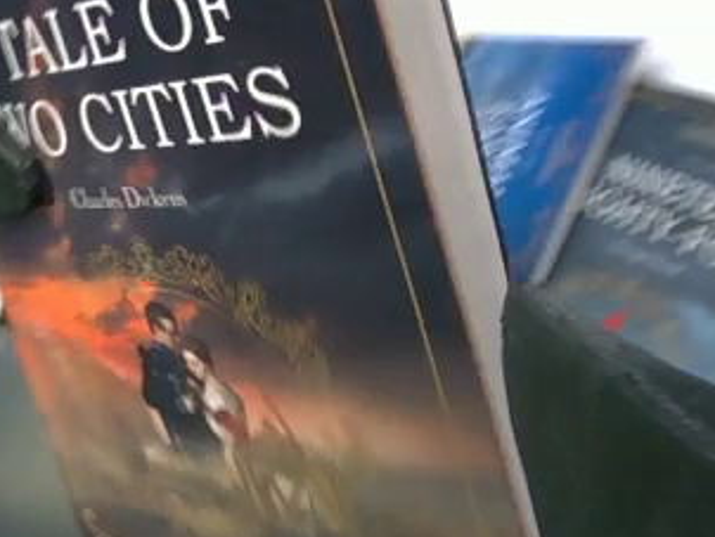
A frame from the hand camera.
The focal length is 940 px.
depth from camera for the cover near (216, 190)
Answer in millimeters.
171 mm
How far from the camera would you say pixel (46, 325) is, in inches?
8.9 in
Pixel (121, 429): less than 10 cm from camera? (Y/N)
N
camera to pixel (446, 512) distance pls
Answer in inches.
6.9 in
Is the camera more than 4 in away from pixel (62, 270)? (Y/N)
Y
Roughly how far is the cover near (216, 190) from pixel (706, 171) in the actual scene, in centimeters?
33.8 cm
